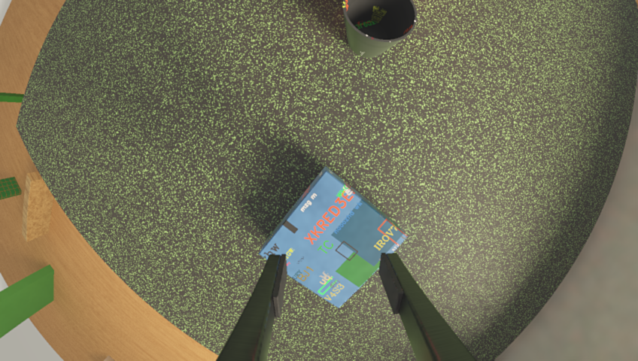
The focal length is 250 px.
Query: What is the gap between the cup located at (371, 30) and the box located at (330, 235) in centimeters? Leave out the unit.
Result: 9
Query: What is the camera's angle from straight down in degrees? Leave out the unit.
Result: 9
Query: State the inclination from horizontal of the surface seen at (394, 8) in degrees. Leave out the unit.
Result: 82
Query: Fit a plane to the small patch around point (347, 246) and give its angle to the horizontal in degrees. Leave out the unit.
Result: 0
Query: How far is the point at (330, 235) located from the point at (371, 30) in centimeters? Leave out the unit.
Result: 16
